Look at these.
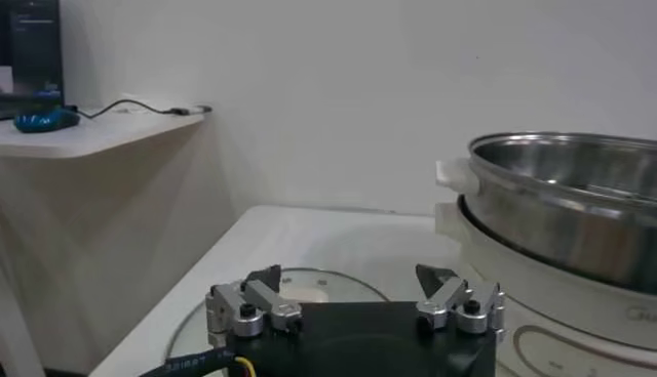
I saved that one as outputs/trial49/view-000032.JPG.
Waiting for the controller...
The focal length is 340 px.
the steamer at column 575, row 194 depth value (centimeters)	26.5
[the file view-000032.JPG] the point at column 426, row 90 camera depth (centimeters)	65.2
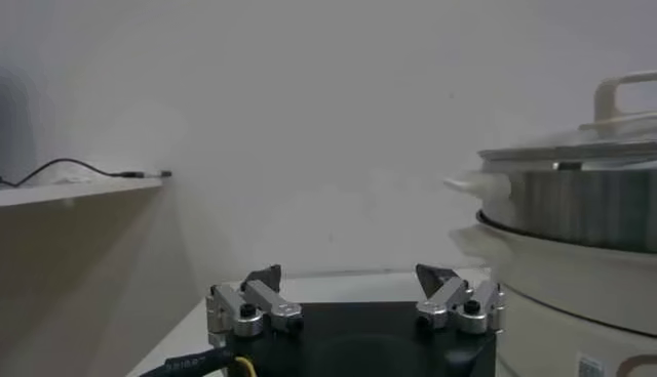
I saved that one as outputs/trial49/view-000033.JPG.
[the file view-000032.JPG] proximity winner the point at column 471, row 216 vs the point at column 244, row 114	point at column 471, row 216
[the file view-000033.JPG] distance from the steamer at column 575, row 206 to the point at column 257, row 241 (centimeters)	54.3
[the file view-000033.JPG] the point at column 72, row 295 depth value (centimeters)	70.4
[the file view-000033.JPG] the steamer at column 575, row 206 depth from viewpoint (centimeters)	23.9
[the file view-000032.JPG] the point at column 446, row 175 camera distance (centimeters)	38.2
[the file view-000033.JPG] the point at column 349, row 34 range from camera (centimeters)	61.6
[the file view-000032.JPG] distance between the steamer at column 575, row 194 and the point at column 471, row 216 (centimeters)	11.7
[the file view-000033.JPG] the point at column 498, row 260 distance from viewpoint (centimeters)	30.9
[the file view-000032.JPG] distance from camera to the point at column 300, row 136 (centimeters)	73.3
